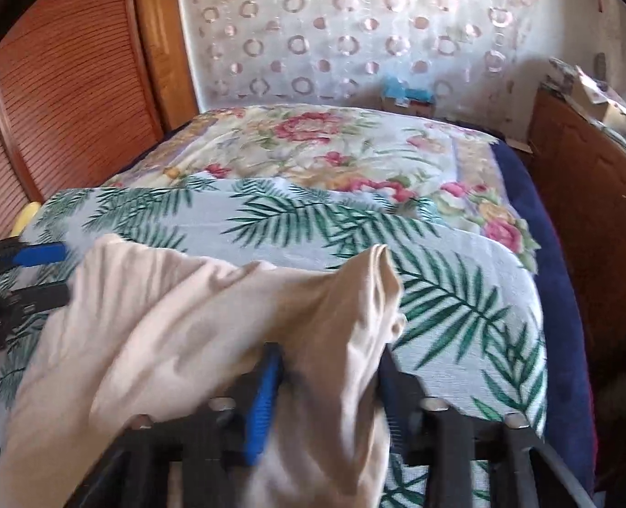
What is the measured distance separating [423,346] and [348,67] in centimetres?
185.4

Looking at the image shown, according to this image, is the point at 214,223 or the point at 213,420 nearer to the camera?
the point at 213,420

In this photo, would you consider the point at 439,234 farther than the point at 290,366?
Yes

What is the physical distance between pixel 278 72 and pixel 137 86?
102.9 centimetres

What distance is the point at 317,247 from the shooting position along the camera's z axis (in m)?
0.20

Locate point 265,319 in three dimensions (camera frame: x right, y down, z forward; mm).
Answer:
(-23, 32, 138)

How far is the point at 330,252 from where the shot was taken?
0.20m

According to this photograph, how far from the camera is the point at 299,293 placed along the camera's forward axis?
144 mm

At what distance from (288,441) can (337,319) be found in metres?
0.05

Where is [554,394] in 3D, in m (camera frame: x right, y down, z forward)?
(0.386, 0.213, 0.300)

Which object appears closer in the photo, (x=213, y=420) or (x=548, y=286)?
(x=213, y=420)

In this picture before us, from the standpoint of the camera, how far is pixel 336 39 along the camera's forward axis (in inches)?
55.73

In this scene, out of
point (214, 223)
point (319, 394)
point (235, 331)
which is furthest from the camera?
point (214, 223)

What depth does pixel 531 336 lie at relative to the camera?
5.34 inches

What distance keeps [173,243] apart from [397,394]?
0.675ft

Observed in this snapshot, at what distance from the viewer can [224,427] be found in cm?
6.6

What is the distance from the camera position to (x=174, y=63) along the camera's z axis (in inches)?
62.37

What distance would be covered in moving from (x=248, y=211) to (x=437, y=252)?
0.15 m

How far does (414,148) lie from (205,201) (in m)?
0.79

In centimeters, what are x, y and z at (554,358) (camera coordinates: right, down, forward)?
(41.6, 16.8, 34.4)

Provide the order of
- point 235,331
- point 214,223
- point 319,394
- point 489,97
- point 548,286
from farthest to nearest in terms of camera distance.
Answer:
point 489,97 → point 548,286 → point 214,223 → point 235,331 → point 319,394

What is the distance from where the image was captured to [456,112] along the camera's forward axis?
149.9 centimetres

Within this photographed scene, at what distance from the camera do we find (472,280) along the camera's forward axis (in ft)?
0.56
